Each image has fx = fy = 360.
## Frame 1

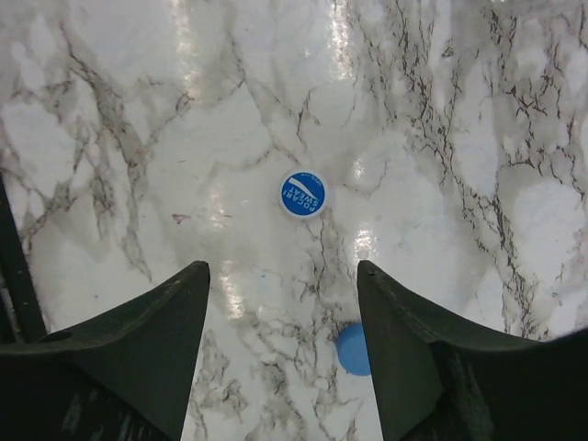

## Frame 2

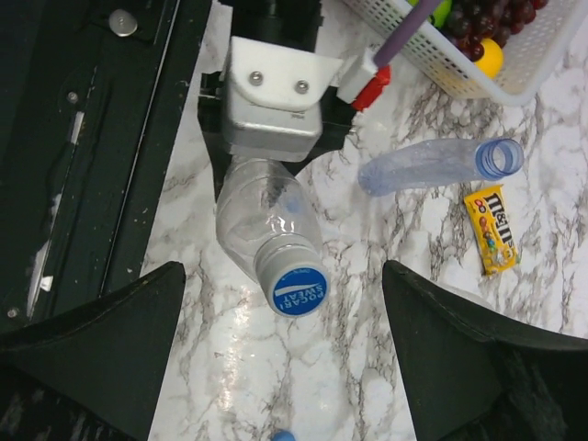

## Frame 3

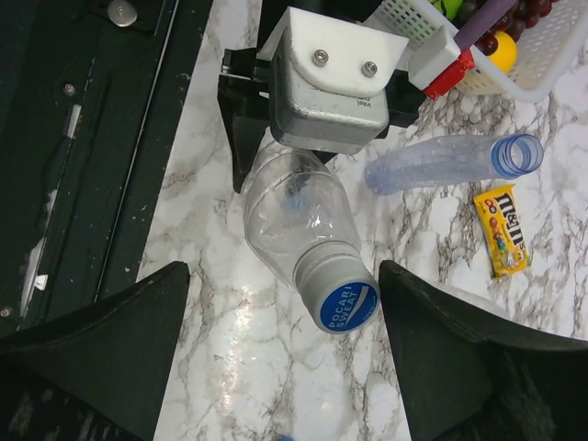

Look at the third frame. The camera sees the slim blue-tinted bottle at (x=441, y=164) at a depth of 12.9 in.
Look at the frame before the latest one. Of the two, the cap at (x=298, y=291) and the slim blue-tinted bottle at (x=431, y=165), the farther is the slim blue-tinted bottle.
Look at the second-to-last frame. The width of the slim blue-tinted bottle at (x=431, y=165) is 1.7 in.
